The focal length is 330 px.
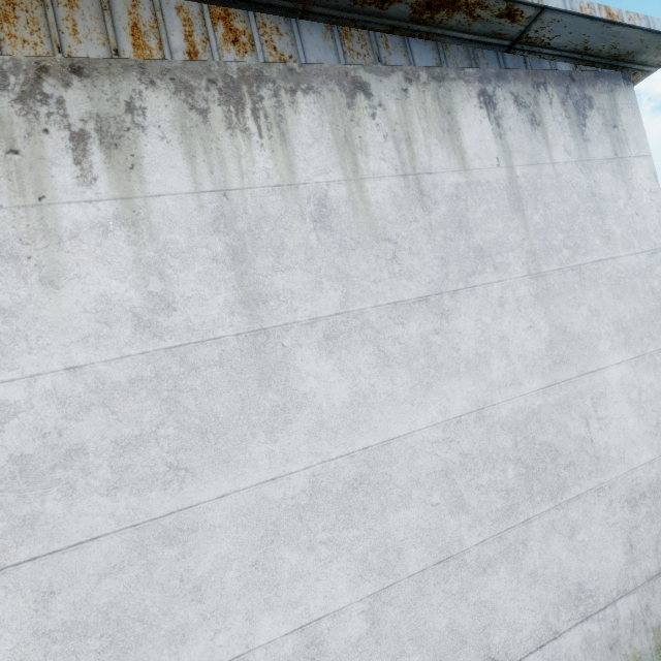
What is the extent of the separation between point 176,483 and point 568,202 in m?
5.59

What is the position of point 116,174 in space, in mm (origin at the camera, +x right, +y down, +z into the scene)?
(-1897, -1385, 2926)

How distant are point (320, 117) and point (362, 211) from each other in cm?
109

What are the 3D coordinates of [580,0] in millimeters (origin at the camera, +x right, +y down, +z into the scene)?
(2963, -3904, 3910)

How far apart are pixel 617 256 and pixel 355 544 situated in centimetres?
497

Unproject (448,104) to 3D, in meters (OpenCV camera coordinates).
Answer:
(1.43, -2.72, 3.99)

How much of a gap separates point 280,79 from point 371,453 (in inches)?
156

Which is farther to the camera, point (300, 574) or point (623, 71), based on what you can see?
point (623, 71)

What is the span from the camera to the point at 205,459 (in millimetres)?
2898

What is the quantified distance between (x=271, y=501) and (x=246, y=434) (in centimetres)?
65

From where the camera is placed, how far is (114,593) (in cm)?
263

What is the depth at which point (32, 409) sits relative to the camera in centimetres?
260

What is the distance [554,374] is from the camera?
403cm

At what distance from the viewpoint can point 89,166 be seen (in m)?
2.87

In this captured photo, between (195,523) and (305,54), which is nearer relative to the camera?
(195,523)

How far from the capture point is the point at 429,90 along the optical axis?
3.93m

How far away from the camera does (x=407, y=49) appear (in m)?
3.90

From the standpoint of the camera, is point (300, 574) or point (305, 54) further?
point (305, 54)

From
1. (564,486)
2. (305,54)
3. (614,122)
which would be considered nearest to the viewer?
(305,54)

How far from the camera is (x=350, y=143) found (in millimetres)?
3582

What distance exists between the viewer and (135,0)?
10.2 feet

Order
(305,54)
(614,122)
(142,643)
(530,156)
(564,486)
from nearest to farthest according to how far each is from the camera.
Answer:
(142,643), (305,54), (564,486), (530,156), (614,122)

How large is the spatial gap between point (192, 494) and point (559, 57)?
6891 millimetres
